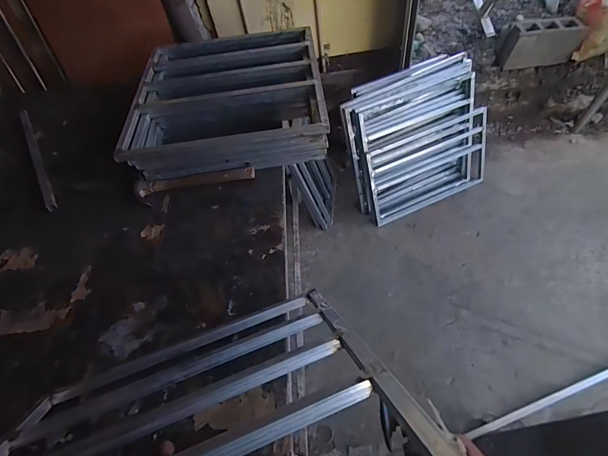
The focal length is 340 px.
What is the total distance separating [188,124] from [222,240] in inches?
16.95

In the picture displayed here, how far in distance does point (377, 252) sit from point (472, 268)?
43.0 centimetres

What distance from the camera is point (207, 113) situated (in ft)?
3.286

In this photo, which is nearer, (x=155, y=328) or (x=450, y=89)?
(x=155, y=328)

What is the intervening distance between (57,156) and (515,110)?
7.344 ft

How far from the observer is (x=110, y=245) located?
0.812 m

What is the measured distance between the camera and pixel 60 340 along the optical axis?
2.264 ft

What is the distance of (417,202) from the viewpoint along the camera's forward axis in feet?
5.690

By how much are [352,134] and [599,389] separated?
1.279 metres

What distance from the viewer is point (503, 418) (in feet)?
3.692

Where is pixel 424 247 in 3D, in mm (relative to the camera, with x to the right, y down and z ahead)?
(577, 92, 1610)

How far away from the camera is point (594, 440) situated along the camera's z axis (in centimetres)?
63.0

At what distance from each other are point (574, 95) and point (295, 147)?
6.263 feet

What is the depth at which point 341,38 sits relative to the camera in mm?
1635

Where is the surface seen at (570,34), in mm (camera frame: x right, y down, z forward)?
(1339, -973, 1691)

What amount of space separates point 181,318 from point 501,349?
1194 millimetres

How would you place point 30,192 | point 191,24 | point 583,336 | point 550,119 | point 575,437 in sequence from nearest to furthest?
point 575,437, point 30,192, point 583,336, point 191,24, point 550,119

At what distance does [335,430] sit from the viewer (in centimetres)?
119.8

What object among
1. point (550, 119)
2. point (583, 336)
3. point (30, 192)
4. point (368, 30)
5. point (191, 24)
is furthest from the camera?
point (550, 119)

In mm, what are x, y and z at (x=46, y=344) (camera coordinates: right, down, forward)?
(-527, 239, 687)

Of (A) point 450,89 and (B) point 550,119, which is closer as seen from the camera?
(A) point 450,89

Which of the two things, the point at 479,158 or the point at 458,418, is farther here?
the point at 479,158

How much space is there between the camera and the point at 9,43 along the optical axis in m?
1.420
